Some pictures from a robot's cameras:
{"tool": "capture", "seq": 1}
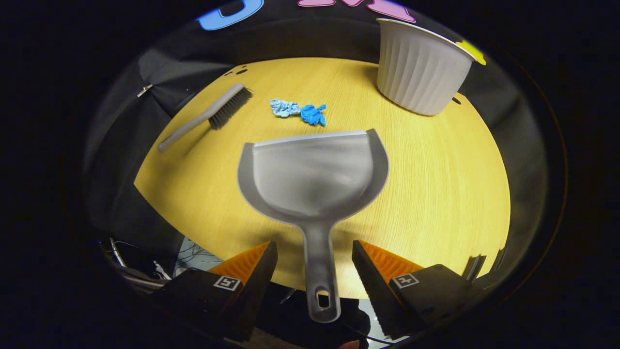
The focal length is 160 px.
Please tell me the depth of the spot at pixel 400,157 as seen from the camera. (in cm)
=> 22.5
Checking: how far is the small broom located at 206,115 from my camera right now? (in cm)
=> 24.7
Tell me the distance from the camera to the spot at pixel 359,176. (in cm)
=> 21.0
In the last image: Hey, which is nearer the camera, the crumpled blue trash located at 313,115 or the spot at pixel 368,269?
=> spot at pixel 368,269
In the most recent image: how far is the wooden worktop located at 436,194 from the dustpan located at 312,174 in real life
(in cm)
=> 20.7
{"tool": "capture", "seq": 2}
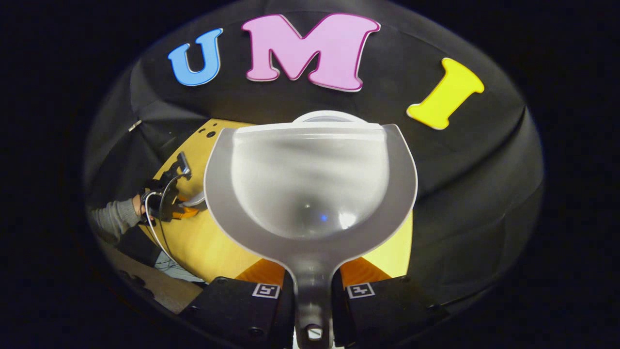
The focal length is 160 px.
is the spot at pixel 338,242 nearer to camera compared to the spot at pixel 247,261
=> yep
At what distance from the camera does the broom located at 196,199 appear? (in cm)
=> 36.1
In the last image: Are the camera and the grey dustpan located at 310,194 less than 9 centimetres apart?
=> nope
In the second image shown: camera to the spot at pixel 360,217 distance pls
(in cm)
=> 14.8
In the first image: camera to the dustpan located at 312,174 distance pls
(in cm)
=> 21.9
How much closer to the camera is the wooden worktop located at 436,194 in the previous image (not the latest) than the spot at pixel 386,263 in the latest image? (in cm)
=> 16.1
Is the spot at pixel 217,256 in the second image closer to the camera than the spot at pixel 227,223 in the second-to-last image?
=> nope
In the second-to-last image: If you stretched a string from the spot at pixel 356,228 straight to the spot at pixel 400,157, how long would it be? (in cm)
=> 14.8
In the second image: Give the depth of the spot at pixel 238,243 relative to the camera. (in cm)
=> 9.9
